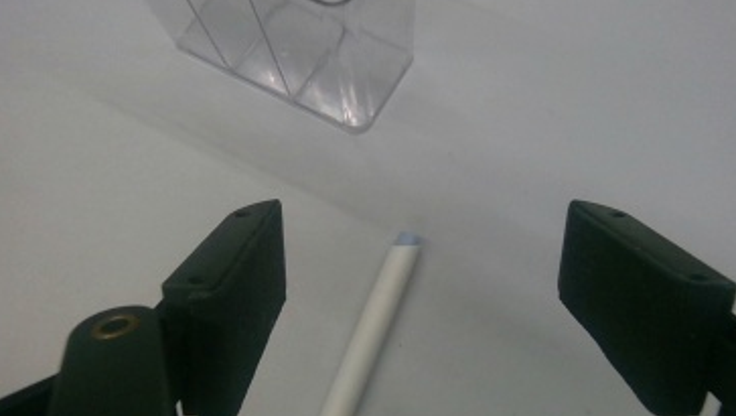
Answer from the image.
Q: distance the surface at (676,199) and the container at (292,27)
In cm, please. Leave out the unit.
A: 18.9
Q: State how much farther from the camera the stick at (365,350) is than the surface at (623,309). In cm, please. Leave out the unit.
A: 10.7
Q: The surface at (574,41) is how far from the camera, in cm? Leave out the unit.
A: 23.8
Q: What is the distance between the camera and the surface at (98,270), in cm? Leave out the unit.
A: 20.7
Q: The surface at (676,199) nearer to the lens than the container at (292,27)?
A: No.
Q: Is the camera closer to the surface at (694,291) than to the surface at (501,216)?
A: Yes.
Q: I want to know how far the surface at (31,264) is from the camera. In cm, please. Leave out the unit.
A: 20.9
